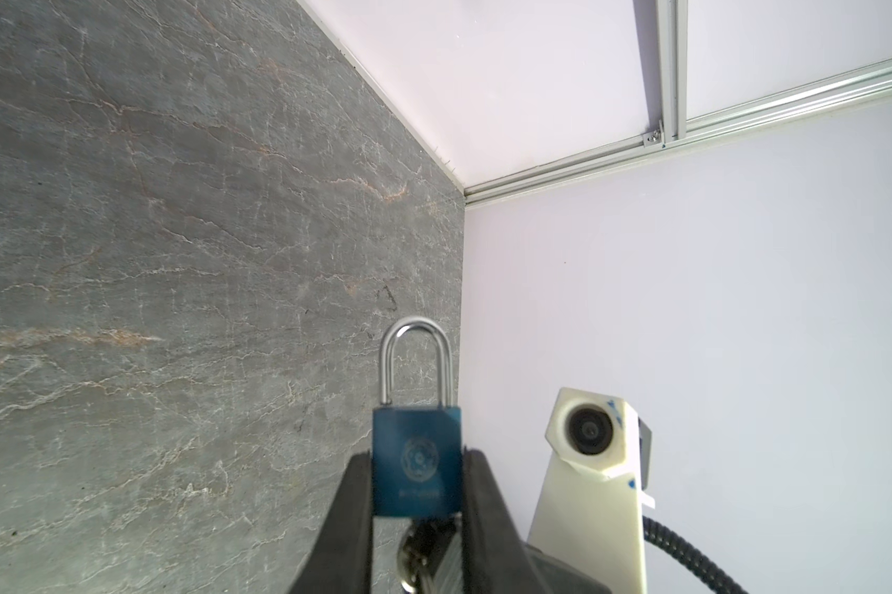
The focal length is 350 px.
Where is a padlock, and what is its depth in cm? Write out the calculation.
Location: (415, 433)
Opposite edges: (372, 417), (460, 417)
Size in the image = 460 - 372 = 88 px
Real size: about 2.3 cm
Distance = focal length * real size / size in the image = 350 * 2.3 / 88 = 9.1 cm
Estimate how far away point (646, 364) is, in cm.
55.9
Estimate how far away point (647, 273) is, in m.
0.597
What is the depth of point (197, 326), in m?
0.302
